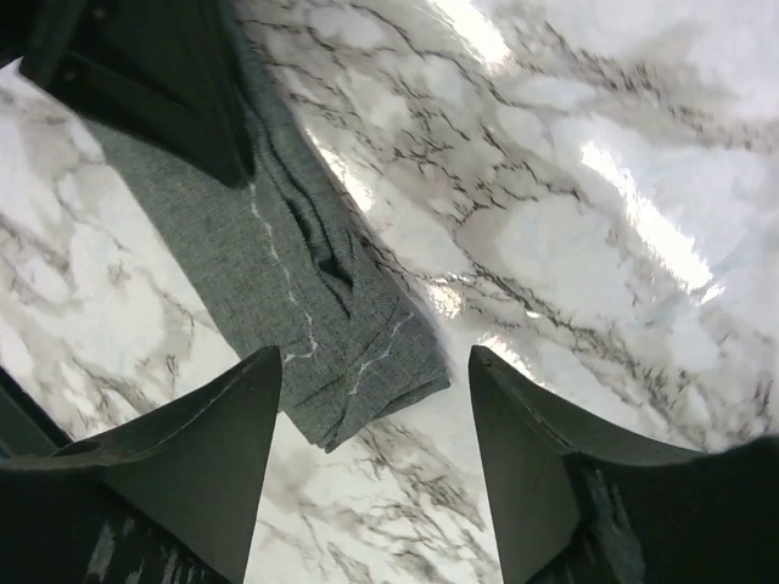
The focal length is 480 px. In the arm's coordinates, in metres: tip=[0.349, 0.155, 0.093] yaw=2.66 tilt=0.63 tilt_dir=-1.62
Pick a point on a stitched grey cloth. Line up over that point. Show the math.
Stitched grey cloth: pixel (282, 274)
Where the gripper would land: (430, 284)
Error right in the image ≈ -0.066 m
Error up in the image ≈ 0.005 m
Image right, in the arm's axes = (cos(yaw), sin(yaw)) = (cos(2.66), sin(2.66)) = (-0.886, 0.463)
Image up, in the arm's axes = (-sin(yaw), cos(yaw)) = (-0.463, -0.886)
Move = error right × image right + error up × image up = -0.066 × (-0.886, 0.463) + 0.005 × (-0.463, -0.886) = (0.056, -0.035) m
Goal = tip + move = (0.349, 0.155) + (0.056, -0.035) = (0.405, 0.120) m
Length of the move = √(0.056² + (-0.035)²) = 0.066 m
Lined up before moving (within 0.02 m)? 0.066 ≥ 0.02, so no
